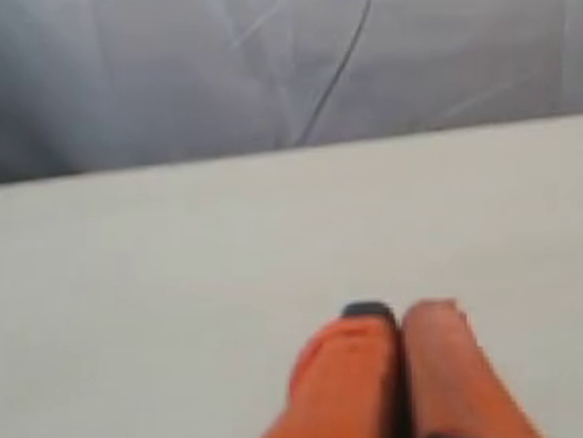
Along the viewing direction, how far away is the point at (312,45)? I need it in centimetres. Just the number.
84.7
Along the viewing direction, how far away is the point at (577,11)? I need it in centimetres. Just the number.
84.4
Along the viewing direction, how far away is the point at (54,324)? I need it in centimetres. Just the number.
59.0
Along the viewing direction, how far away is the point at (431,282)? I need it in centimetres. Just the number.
59.4
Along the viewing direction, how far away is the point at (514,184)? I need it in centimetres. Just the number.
67.8
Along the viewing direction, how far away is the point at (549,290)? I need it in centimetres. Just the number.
57.9
